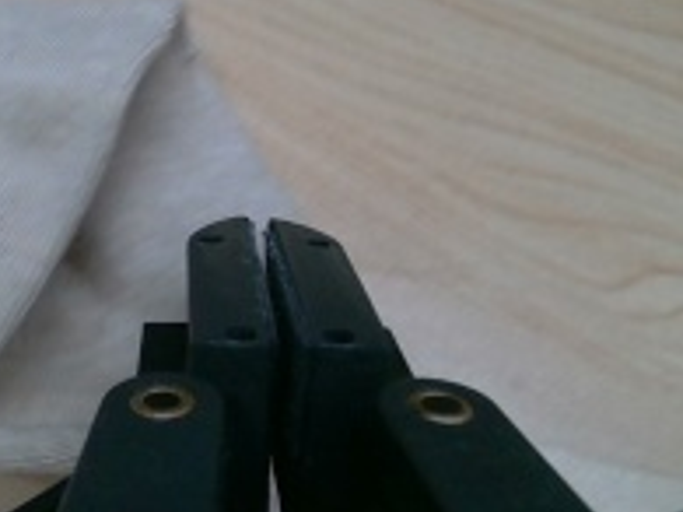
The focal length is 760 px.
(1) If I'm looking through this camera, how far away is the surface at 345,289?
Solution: Approx. 8.8 centimetres
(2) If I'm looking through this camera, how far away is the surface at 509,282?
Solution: Approx. 14.4 centimetres
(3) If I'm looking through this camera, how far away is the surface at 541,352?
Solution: Approx. 13.8 centimetres
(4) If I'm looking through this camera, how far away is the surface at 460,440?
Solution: Approx. 6.9 centimetres
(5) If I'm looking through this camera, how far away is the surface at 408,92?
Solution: Approx. 15.8 centimetres
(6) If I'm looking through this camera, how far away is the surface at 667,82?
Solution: Approx. 18.1 centimetres
